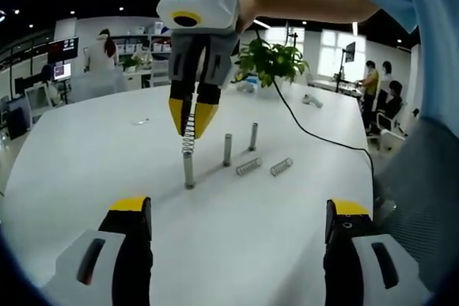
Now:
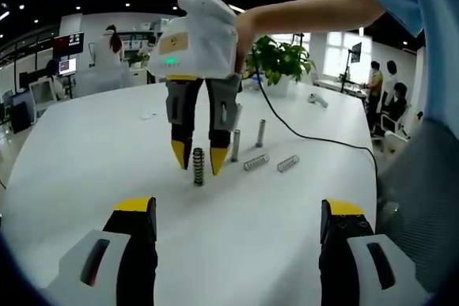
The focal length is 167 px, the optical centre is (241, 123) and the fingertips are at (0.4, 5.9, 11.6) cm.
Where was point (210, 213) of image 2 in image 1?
[203, 215]
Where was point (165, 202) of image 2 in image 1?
[159, 204]
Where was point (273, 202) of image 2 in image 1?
[266, 206]
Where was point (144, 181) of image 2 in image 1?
[138, 185]
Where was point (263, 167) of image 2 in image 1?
[256, 171]
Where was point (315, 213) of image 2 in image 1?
[315, 216]
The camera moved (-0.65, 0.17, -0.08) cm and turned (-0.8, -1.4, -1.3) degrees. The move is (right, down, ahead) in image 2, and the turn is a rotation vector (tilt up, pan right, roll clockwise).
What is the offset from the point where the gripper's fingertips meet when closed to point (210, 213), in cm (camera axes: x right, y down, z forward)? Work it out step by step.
Same point in image 1: (203, 215)
Lens distortion: too large to triangulate
Depth by eye ≈ 18.3 cm
Right of the camera ≈ -3.8 cm
Down from the camera ≈ 11.0 cm
From the fingertips = (right, down, depth) − fingertips = (-3.8, 11.0, 18.3) − (0.4, 5.9, 11.6) = (-4.2, 5.1, 6.7) cm
Between the fingers? no
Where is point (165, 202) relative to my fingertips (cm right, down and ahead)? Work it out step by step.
Same point in image 1: (159, 204)
Lens distortion: too large to triangulate
Depth by eye ≈ 18.6 cm
Right of the camera ≈ -9.9 cm
Down from the camera ≈ 10.3 cm
From the fingertips = (right, down, depth) − fingertips = (-9.9, 10.3, 18.6) − (0.4, 5.9, 11.6) = (-10.3, 4.4, 7.0) cm
Between the fingers? no
